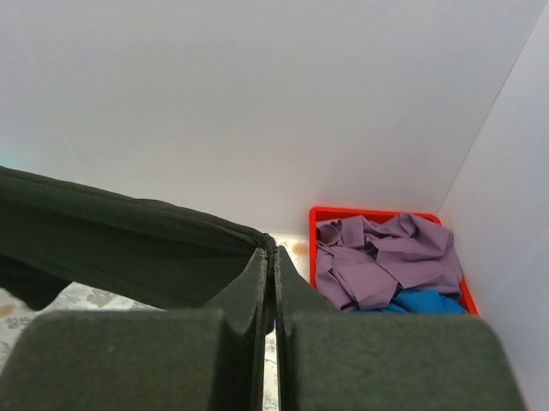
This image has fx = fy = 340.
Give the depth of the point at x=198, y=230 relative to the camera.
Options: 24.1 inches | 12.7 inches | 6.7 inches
6.7 inches

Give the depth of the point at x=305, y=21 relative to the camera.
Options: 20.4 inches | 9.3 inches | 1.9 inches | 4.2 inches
20.4 inches

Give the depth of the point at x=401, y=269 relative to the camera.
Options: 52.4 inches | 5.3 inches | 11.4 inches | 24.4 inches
24.4 inches

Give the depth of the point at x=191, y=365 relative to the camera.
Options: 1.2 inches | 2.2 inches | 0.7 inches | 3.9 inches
1.2 inches

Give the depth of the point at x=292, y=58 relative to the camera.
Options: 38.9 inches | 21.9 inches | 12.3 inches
21.9 inches

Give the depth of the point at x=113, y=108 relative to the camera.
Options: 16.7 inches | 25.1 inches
25.1 inches

